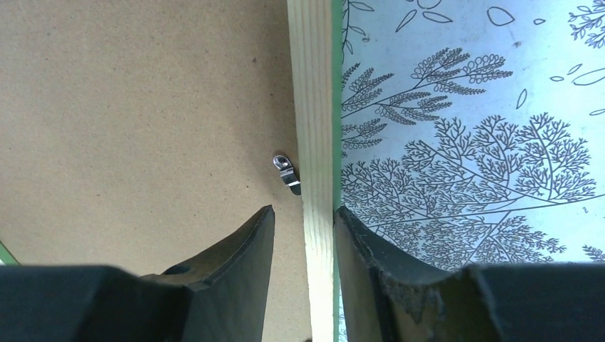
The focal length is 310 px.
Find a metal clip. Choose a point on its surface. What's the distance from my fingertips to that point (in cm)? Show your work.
Where the fingertips would meet: at (303, 212), depth ≈ 14.9 cm
Metal clip: at (287, 174), depth ≈ 15.8 cm
Forward = object depth - fingertip depth = 15.8 - 14.9 = 0.9 cm
Right of the fingertips ≈ -0.9 cm
Down from the fingertips ≈ -1.8 cm
Straight-line distance = √(forward² + right² + down²) = √(0.9² + (-0.9)² + (-1.8)²) = 2.2 cm
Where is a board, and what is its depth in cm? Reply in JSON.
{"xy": [143, 107], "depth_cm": 16.4}
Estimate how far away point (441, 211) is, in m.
0.152
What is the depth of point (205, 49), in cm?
13.8
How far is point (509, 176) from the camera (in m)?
0.132
